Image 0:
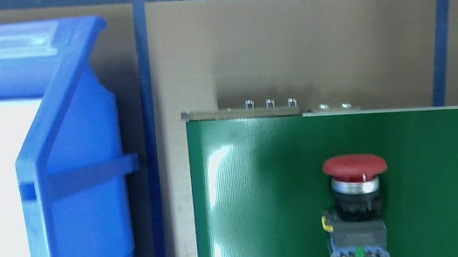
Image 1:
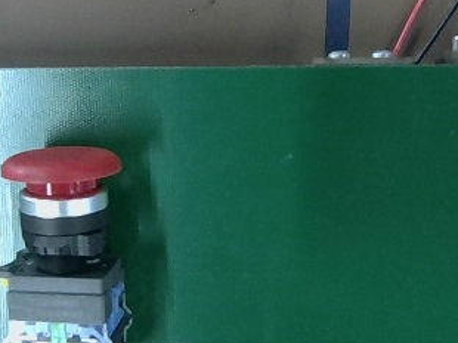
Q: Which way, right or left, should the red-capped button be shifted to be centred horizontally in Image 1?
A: right
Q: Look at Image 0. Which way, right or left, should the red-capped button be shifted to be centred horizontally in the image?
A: left
